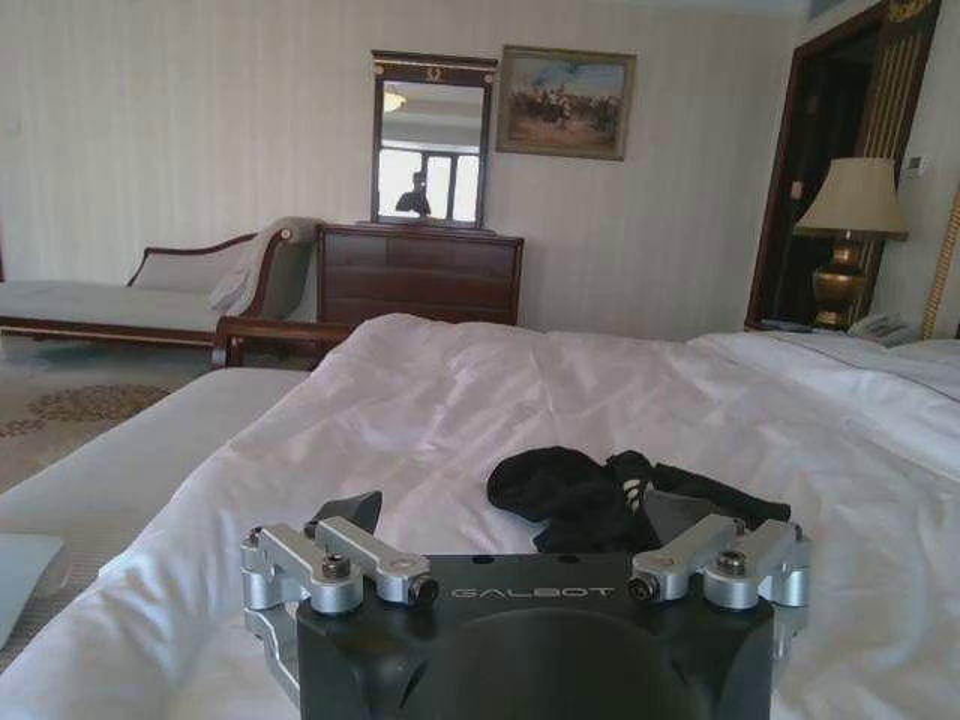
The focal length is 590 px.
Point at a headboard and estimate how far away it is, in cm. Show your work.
Position in the image: (438, 273)
Endpoints: (317, 273), (519, 275)
Span in pixels = √((519 - 317)² + (275 - 273)²) = 202 px
Real span ≈ 114.1 cm
Distance = focal length × real span / span in pixels = 590 × 114.1 / 202 = 333.3 cm
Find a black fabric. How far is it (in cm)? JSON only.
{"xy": [558, 486], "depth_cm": 67.2}
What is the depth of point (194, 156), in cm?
361.9
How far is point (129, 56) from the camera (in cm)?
347.9
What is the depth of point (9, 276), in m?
3.77
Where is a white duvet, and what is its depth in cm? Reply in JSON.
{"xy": [417, 405], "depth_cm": 103.0}
